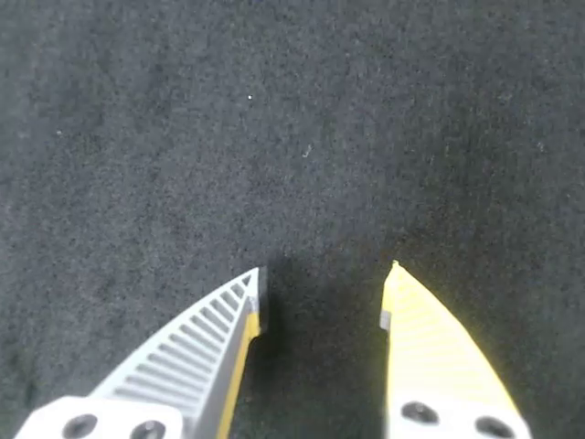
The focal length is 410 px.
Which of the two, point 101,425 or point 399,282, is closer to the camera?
point 101,425

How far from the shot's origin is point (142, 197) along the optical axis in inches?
5.09

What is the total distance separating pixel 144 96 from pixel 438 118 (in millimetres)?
99

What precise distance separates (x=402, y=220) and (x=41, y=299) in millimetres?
116

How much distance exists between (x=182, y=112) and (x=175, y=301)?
6.0 cm

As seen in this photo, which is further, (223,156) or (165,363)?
(223,156)

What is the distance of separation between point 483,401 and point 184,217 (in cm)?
9.3

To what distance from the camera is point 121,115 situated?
130mm

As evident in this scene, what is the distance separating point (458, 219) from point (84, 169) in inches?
4.85

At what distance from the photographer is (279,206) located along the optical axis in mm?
135

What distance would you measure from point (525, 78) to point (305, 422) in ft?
0.466

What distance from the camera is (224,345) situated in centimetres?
9.1

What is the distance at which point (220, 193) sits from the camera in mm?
133

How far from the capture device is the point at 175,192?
0.131 metres

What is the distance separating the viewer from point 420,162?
14.3cm

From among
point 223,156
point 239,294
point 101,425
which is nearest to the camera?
point 101,425

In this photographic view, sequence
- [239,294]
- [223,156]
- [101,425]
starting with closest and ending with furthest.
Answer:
[101,425], [239,294], [223,156]

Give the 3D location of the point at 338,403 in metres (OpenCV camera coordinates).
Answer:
(0.018, 0.061, 0.133)

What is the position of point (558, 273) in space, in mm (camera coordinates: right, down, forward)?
(98, 21, 148)

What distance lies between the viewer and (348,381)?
5.28 inches

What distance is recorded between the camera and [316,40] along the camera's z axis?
141 mm

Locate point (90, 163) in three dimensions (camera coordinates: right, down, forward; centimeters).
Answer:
(-5.9, -1.5, 12.8)

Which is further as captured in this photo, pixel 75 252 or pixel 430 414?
pixel 75 252
